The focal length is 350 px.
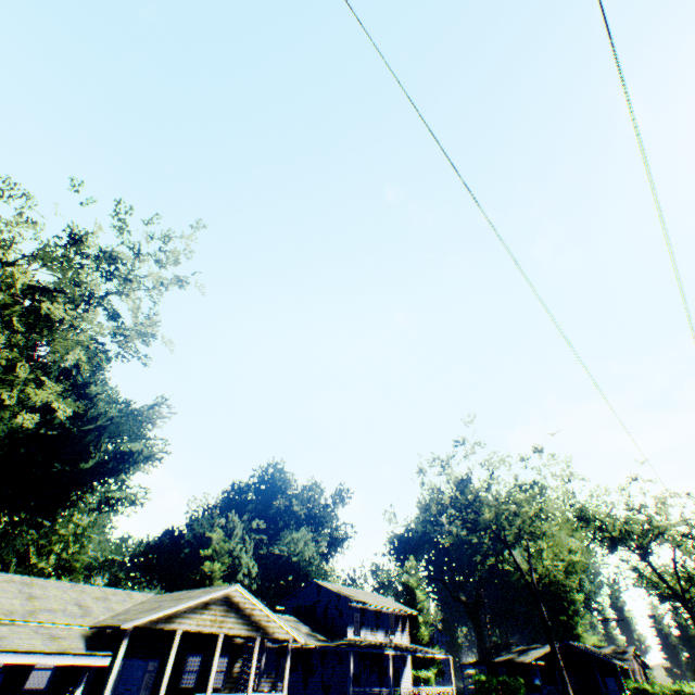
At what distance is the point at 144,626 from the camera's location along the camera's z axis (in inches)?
668

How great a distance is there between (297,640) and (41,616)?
1397cm

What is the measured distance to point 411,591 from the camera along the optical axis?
206ft

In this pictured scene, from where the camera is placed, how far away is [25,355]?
37312 millimetres

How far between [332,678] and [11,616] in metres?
26.1

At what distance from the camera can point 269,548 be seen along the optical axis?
5278 centimetres

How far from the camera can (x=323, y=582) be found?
3894cm

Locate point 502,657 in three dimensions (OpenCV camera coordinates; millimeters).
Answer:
(24673, 49433, 55406)

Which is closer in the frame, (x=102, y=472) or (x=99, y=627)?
(x=99, y=627)

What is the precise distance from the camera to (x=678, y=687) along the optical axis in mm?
35781

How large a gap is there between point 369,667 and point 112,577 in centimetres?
6816

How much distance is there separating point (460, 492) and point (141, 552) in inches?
1966

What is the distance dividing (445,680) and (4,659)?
89.5 m

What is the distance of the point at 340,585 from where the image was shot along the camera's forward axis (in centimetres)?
4075

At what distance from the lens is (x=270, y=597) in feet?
175

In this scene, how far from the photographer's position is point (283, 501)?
2350 inches

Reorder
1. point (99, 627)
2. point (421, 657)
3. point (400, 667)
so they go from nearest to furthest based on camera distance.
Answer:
point (99, 627) < point (400, 667) < point (421, 657)

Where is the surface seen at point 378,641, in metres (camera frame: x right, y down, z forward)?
(3.12, 29.59, 35.00)

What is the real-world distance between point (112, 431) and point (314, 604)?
32814 mm

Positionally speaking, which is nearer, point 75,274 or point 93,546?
point 75,274

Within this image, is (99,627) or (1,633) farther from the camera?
(99,627)

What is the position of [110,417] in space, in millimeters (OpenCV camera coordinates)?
(-30705, 9064, 44969)

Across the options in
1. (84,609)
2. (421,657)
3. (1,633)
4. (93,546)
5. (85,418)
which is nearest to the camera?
(1,633)
